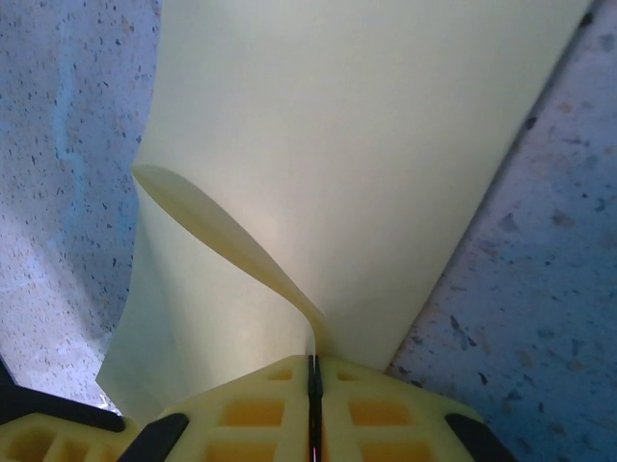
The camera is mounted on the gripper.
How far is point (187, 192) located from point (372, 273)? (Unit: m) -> approx 0.059 m
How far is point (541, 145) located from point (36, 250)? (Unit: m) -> approx 0.226 m
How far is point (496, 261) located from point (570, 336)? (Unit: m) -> approx 0.016 m
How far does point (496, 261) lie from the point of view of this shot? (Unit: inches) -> It's 2.5 in away.
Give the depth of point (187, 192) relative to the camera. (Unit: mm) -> Estimated at 107 mm.
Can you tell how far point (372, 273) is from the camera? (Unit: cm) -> It's roughly 7.8 cm from the lens.
